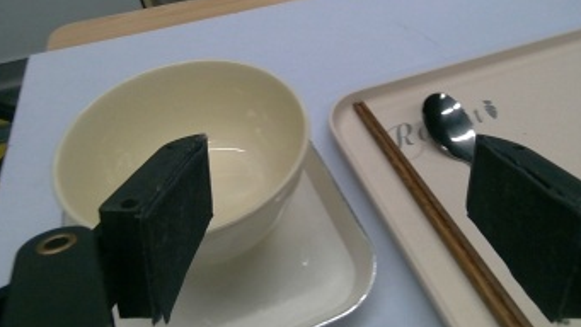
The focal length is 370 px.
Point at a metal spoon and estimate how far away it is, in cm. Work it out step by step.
Pixel: (450, 128)
Endpoints: (437, 142), (465, 114)
Apparent size = sqrt((465 - 437)^2 + (142 - 114)^2) = 40 px
Actual size ≈ 2.8 cm
Distance from the camera = focal length * actual size / apparent size = 370 * 2.8 / 40 = 25.9 cm
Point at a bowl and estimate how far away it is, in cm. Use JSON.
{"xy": [222, 99], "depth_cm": 23.0}
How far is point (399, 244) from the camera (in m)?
0.204
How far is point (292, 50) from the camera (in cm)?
34.5
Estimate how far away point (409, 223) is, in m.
0.216
